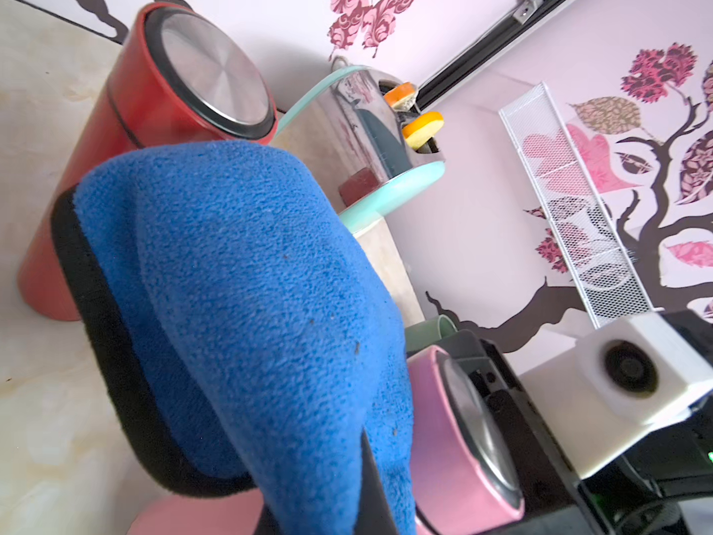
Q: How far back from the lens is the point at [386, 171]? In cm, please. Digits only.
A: 40.7
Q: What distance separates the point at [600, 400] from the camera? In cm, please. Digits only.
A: 16.4
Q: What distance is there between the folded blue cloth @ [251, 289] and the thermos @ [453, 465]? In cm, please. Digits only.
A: 9.5
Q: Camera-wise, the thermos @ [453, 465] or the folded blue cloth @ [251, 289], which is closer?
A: folded blue cloth
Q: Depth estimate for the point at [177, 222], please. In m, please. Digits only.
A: 0.081
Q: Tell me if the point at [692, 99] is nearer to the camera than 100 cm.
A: Yes.
